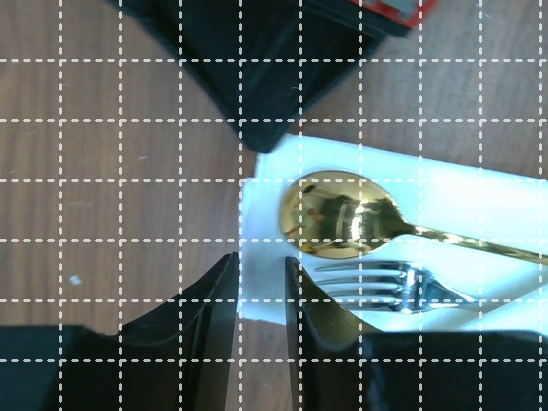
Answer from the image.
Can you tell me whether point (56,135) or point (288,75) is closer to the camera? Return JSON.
{"result": "point (288,75)"}

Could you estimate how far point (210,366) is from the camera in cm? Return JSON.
{"result_cm": 8.5}

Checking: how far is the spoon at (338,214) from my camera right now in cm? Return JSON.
{"result_cm": 14.2}

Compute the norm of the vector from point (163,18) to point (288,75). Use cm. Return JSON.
{"result_cm": 4.2}

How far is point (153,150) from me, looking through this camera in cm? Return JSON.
{"result_cm": 16.9}

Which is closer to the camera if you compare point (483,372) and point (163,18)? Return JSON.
{"result": "point (483,372)"}

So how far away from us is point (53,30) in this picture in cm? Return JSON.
{"result_cm": 16.0}

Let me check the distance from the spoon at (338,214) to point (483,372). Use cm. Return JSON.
{"result_cm": 11.2}

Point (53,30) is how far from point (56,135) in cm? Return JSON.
{"result_cm": 5.1}

